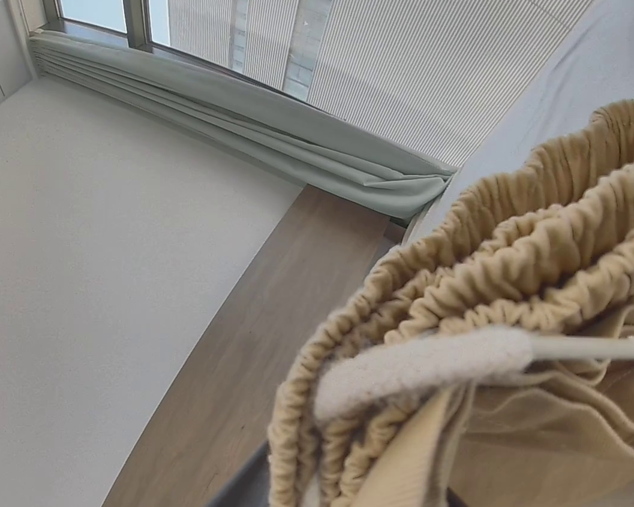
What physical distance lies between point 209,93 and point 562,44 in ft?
3.972

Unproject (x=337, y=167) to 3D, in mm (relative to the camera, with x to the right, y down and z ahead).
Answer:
(78, -326, 1160)

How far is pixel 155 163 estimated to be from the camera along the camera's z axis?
1.306 metres

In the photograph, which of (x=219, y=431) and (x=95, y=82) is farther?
(x=95, y=82)

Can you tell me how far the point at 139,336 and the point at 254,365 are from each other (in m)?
0.404

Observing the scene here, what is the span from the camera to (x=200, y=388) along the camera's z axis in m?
0.877

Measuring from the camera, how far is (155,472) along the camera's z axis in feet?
2.365

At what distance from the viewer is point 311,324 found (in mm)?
999

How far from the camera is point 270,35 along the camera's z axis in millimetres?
1098

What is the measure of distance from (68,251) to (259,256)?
0.772 metres

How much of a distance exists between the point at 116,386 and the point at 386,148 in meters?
1.222

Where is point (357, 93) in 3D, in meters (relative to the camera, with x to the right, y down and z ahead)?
(0.153, -0.626, 1.140)

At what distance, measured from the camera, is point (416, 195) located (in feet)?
3.618

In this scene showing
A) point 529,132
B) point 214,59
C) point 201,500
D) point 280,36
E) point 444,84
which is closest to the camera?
point 529,132

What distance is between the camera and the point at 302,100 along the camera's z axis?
126.5 centimetres

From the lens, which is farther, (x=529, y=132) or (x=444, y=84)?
(x=444, y=84)

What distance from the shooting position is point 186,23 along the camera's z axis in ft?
3.902

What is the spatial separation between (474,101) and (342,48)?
51.3cm

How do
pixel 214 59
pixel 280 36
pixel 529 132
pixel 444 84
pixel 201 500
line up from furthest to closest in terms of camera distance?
pixel 214 59 → pixel 280 36 → pixel 444 84 → pixel 201 500 → pixel 529 132

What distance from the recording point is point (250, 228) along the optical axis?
1.234 meters

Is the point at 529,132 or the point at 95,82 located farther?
the point at 95,82

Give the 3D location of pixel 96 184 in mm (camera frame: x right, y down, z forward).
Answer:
(-975, -310, 1204)

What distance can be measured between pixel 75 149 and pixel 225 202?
34.27 inches
